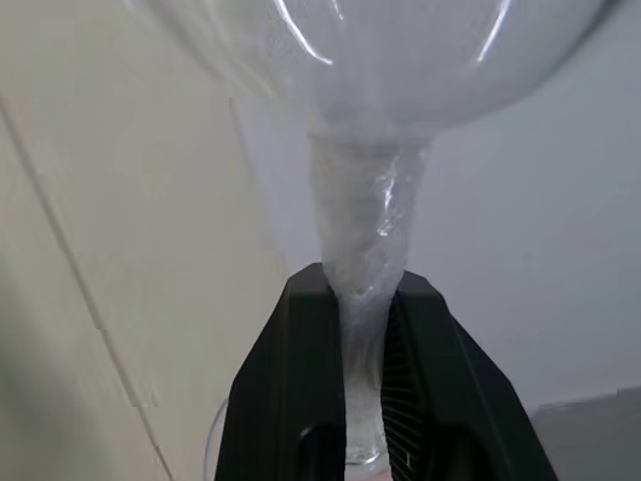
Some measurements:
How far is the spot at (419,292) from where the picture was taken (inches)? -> 3.0
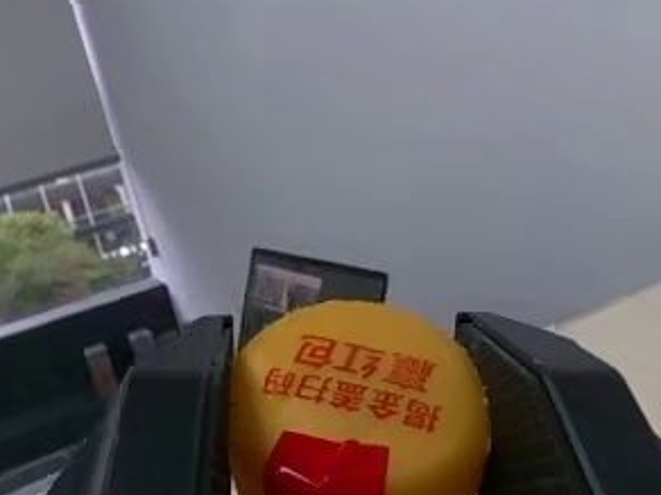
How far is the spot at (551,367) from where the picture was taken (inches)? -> 3.2
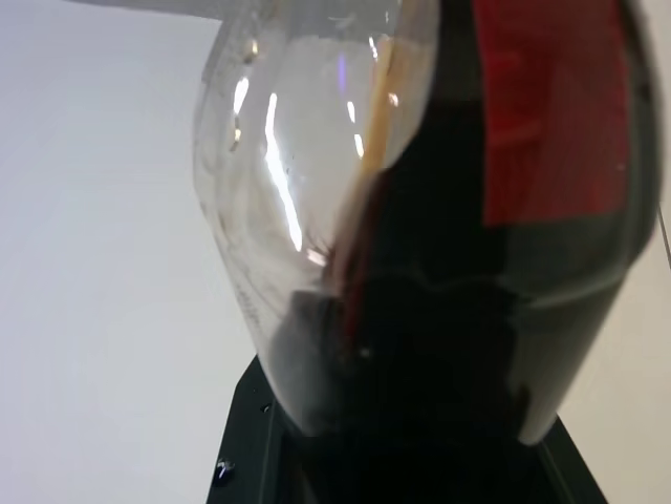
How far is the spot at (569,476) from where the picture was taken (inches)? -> 2.6
